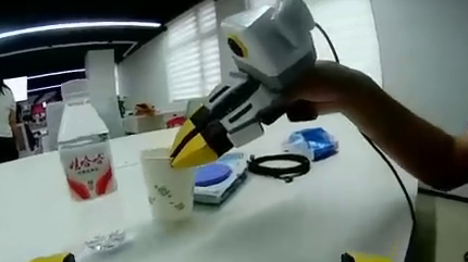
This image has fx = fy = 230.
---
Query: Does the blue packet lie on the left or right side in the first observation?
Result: right
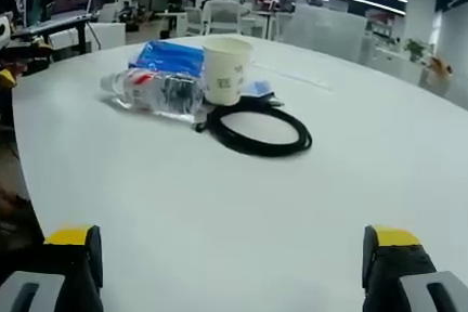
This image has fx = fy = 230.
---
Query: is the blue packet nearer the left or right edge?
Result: left
